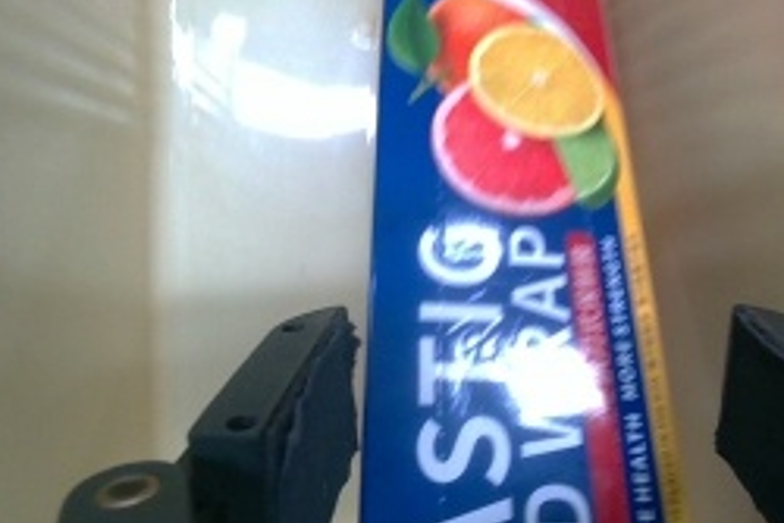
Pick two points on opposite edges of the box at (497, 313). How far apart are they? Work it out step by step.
True size ≈ 5.2 cm
Opposite edges: (368, 313), (653, 313)
Size in the image = 653 - 368 = 285 px
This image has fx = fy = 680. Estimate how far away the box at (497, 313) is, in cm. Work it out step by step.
Distance = focal length * true size / size in the image = 680 * 5.2 / 285 = 12.4 cm
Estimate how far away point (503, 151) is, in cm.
13.5
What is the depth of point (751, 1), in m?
0.132
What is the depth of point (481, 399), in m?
0.117
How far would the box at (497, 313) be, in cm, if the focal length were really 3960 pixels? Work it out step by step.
Distance = focal length * true size / size in the image = 3960 * 5.2 / 285 = 72.3 cm
